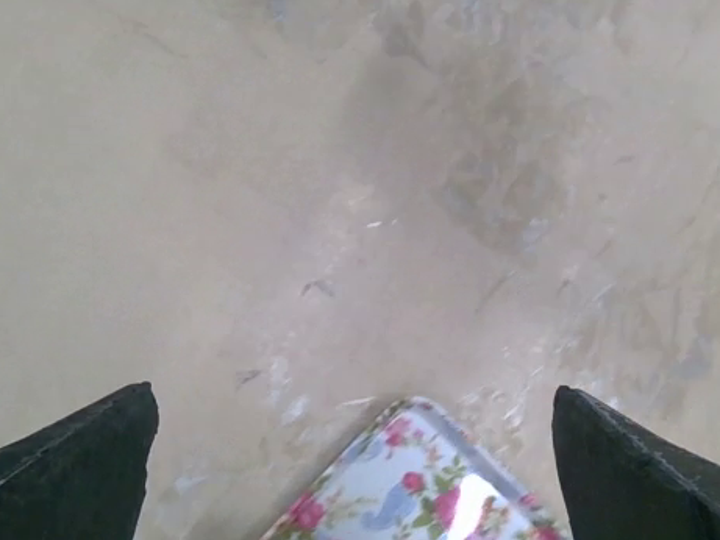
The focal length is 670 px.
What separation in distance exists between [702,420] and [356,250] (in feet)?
0.876

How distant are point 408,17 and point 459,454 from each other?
0.983ft

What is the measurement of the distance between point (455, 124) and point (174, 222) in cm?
19.9

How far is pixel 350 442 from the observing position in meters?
0.413

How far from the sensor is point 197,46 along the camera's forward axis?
0.446 metres

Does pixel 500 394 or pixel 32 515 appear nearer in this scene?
pixel 32 515

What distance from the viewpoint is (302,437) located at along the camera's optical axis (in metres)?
0.410

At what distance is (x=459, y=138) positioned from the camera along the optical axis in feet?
1.517

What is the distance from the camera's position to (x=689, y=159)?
487 millimetres

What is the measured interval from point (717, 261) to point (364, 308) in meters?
0.263

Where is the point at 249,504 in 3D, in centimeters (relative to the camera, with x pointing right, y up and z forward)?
(-6.6, -14.0, 39.8)

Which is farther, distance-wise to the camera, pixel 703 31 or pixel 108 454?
pixel 703 31

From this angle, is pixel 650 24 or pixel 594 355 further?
pixel 650 24

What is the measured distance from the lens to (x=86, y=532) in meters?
0.113

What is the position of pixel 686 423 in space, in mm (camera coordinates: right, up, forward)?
(226, -106, 449)

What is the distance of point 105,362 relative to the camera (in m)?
0.401

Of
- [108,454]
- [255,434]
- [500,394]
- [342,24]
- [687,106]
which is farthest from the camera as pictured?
[687,106]

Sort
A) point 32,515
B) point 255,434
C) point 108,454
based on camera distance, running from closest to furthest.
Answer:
1. point 32,515
2. point 108,454
3. point 255,434

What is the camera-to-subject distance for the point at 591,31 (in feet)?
1.622

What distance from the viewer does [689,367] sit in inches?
18.00

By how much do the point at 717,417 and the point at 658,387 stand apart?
0.050 m

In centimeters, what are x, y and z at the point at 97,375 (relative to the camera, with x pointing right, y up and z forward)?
(-15.4, -6.2, 39.9)

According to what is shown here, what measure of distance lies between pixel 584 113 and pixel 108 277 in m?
0.343
